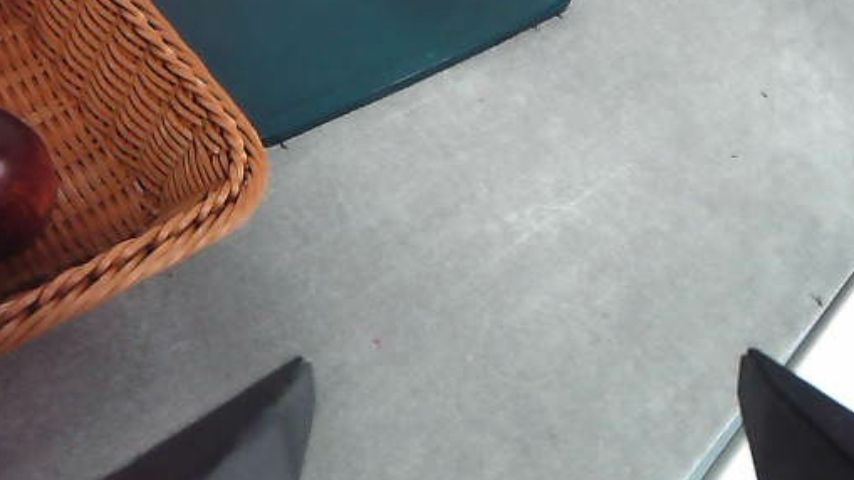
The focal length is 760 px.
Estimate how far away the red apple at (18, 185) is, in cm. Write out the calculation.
Actual size: about 4.7 cm
Edges: (18, 119), (18, 250)
Size in the image = 250 - 119 = 131 px
Depth = focal length * actual size / size in the image = 760 * 4.7 / 131 = 27.3 cm
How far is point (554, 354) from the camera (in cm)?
38.5
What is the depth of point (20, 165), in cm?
26.9
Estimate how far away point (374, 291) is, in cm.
36.3
